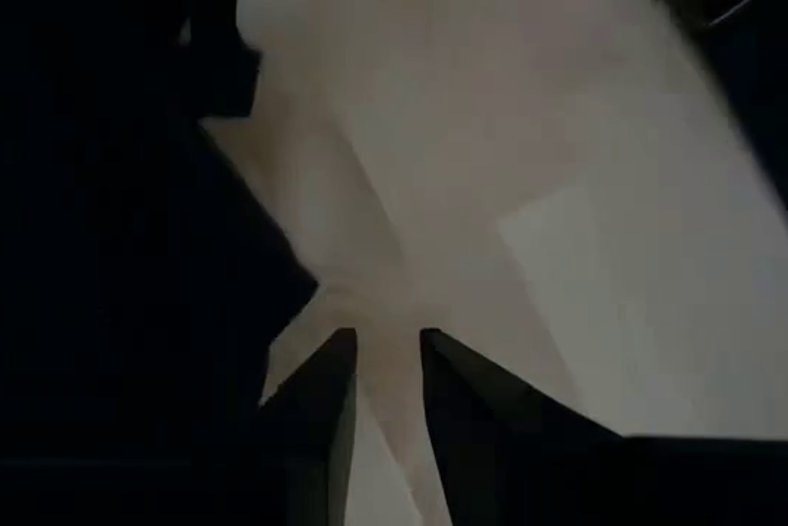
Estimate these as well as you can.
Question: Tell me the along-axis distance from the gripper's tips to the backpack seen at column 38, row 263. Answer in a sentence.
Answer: Measured along the approach axis, the fingertips are short of the backpack seen at column 38, row 263 by 56 mm.

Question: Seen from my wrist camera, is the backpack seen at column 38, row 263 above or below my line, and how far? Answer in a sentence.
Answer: Measured in the wrist cam image, the backpack seen at column 38, row 263's vertical distance from the end effector's aim line is 1 mm up.

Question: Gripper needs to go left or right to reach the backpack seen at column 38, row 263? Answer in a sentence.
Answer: Relative to the gripper, the backpack seen at column 38, row 263 is on the left.

